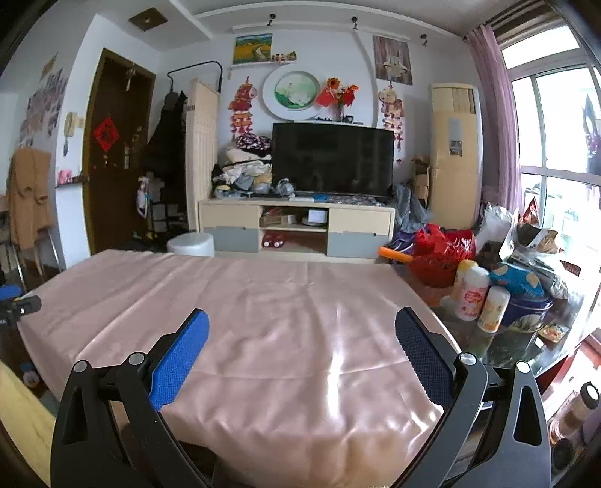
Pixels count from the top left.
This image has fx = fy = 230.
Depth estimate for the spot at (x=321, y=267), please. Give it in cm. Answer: 63.6 cm
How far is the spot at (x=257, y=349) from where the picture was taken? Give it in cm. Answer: 31.1 cm
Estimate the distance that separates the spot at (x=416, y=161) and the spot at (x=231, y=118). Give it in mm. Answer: 1731 mm
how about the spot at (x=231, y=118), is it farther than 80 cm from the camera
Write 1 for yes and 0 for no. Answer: 1
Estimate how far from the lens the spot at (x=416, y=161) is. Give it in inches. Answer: 67.1 in
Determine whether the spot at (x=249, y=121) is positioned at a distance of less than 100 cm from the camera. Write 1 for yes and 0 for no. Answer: 0
